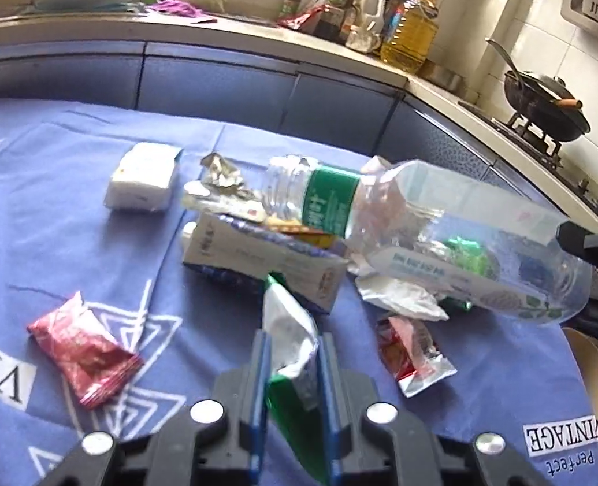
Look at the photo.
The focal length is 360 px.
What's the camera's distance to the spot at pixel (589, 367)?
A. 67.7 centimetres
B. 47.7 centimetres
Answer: B. 47.7 centimetres
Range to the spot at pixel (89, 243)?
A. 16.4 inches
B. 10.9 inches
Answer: B. 10.9 inches
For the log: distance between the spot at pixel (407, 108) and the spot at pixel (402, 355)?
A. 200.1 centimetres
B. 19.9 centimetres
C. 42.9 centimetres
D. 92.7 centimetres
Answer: D. 92.7 centimetres
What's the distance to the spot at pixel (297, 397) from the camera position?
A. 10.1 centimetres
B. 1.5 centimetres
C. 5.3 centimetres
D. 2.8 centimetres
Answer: A. 10.1 centimetres
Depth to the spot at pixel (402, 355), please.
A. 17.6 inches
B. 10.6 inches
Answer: B. 10.6 inches
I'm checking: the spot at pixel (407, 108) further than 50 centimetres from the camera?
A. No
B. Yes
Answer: B. Yes
